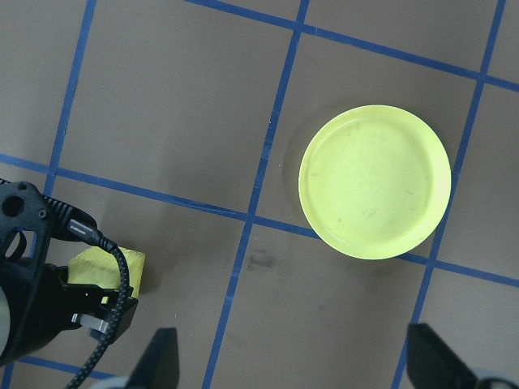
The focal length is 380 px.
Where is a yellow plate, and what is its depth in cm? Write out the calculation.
Pixel: (375, 170)
Opposite edges: (374, 105), (374, 258)
Size in the image = 258 − 105 = 153 px
Physical size ≈ 18.4 cm
Depth = focal length × physical size / size in the image = 380 × 18.4 / 153 = 45.7 cm
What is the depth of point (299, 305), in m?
0.472
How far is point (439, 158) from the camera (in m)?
0.451
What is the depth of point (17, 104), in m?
0.440
